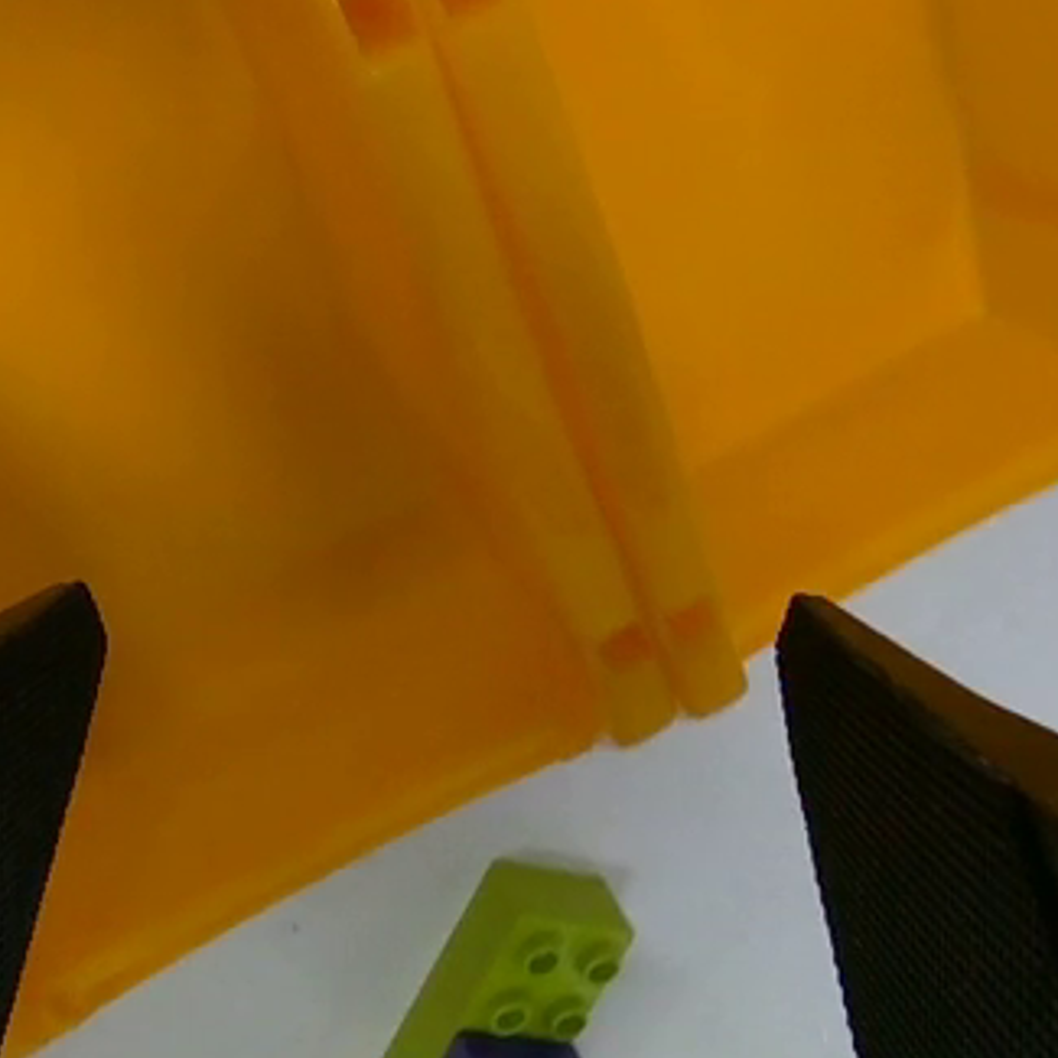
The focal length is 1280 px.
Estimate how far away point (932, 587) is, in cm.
29.6
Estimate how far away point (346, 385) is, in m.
0.225
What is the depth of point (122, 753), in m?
0.234
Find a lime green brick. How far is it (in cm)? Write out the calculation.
Pixel: (542, 939)
Endpoints: (440, 961), (573, 1036)
Apparent span = √((573 - 440)² + (1036 - 961)²) = 153 px
Actual span ≈ 3.4 cm
Depth = focal length · actual span / apparent span = 1280 · 3.4 / 153 = 28.4 cm
